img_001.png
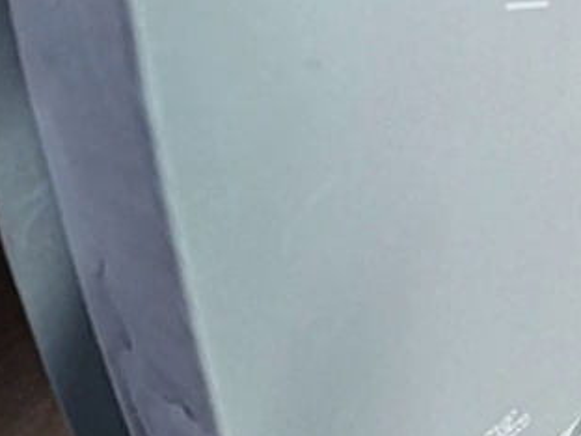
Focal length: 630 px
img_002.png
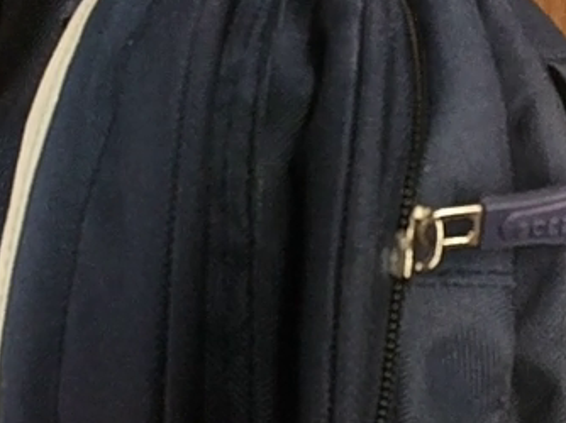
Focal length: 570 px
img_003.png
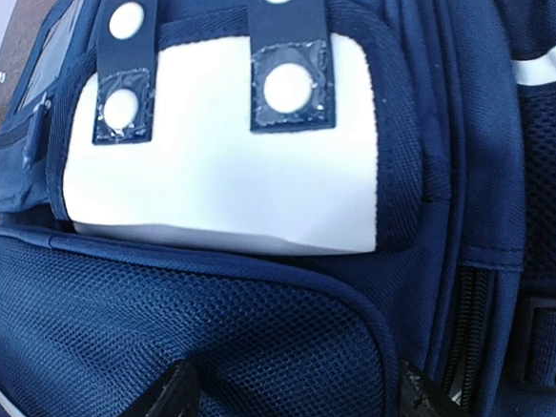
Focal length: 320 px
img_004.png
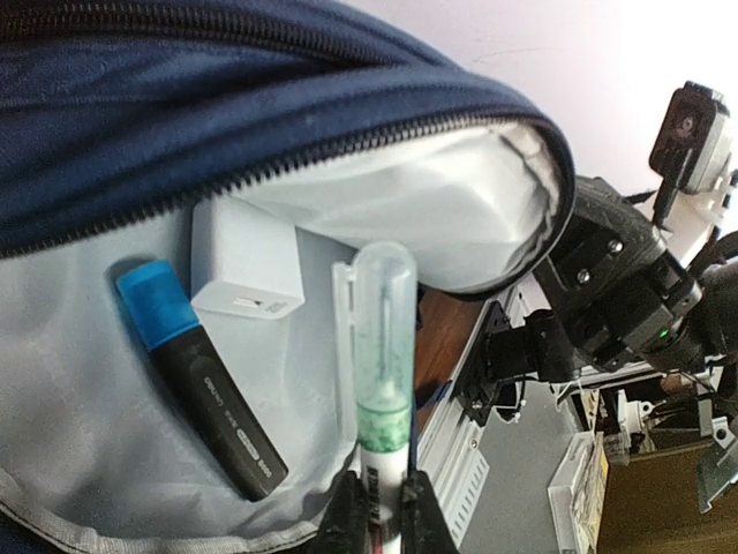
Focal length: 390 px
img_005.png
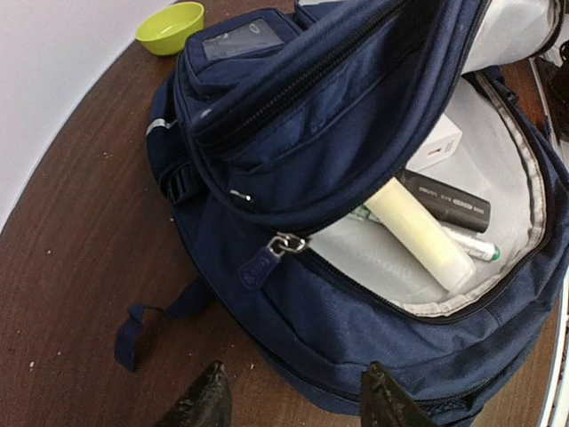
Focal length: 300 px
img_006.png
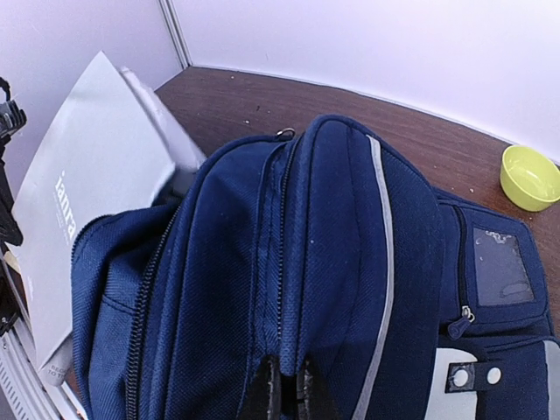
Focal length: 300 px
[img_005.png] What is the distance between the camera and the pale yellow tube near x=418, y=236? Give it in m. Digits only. 0.156
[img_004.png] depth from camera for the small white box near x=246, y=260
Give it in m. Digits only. 0.160
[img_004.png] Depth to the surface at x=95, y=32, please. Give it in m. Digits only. 0.045
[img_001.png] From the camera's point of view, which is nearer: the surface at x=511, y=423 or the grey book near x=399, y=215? grey book near x=399, y=215
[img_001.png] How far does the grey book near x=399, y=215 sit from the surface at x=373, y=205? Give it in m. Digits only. 0.006
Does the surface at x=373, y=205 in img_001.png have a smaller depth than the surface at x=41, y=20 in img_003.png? yes
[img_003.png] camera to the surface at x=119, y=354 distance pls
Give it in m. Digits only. 0.083
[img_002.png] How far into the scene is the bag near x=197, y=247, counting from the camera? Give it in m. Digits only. 0.094
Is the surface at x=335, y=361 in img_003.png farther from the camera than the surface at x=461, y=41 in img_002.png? no
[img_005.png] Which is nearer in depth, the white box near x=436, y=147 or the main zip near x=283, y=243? main zip
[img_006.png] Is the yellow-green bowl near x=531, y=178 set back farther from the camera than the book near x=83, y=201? yes
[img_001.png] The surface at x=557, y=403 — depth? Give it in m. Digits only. 0.137
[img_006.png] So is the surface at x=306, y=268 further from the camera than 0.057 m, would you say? yes
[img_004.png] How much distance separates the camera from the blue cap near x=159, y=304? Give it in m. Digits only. 0.138
